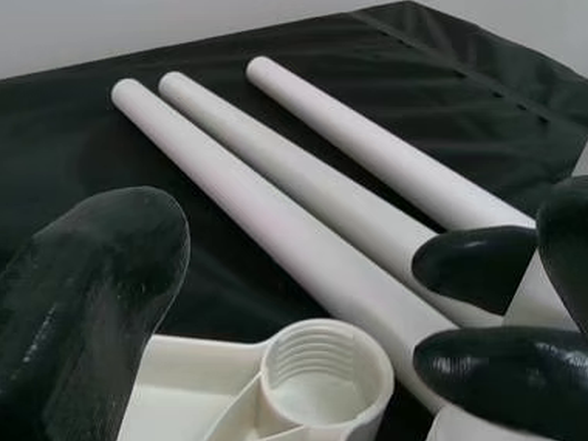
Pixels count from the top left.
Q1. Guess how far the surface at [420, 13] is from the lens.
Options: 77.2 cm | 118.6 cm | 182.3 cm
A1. 77.2 cm

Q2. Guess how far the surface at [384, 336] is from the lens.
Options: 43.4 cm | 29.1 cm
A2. 29.1 cm

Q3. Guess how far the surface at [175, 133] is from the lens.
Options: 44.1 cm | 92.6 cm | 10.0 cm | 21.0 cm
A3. 44.1 cm

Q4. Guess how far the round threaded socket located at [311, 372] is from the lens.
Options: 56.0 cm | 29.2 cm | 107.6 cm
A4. 29.2 cm

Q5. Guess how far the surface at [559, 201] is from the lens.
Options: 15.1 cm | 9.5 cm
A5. 9.5 cm

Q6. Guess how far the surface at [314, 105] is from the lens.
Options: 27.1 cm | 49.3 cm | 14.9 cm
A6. 49.3 cm

